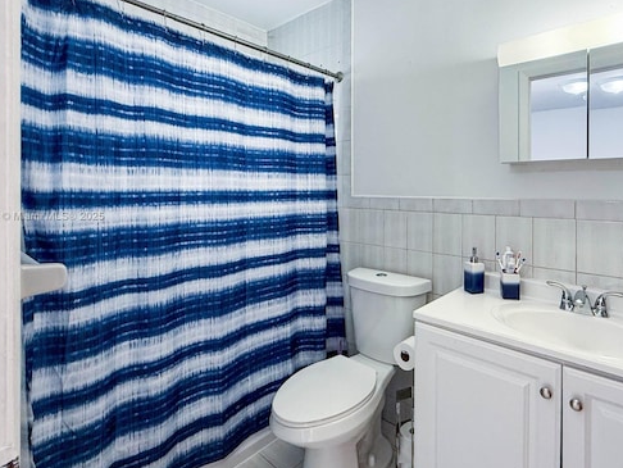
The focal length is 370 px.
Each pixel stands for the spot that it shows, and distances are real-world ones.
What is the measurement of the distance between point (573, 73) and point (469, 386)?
115 centimetres

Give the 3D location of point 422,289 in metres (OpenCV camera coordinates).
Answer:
(0.52, 0.25, 1.65)

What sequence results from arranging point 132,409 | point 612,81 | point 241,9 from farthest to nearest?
1. point 241,9
2. point 132,409
3. point 612,81

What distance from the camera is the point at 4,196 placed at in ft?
1.29

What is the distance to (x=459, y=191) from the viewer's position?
1579 mm

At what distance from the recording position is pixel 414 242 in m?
1.76

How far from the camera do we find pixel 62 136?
1198 mm

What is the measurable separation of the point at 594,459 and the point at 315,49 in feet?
7.32

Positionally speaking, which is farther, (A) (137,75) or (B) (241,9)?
(B) (241,9)

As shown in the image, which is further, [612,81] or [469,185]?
[469,185]

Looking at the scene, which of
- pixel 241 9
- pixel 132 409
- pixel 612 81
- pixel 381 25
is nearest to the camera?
pixel 612 81

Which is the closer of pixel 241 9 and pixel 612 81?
pixel 612 81

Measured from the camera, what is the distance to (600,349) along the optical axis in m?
1.13

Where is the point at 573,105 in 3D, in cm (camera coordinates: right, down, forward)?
(96, -47, 122)

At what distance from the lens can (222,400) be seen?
166cm

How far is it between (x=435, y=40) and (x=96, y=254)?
64.0 inches

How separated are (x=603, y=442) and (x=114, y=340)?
1.50 metres

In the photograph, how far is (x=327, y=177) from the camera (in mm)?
2025

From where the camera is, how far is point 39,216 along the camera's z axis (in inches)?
46.0

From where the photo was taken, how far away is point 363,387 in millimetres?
1508

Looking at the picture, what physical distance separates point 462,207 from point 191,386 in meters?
1.36

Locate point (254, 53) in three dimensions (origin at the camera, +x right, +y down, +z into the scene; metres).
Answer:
(-0.28, -0.91, 1.84)

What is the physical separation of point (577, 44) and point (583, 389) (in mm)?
1143
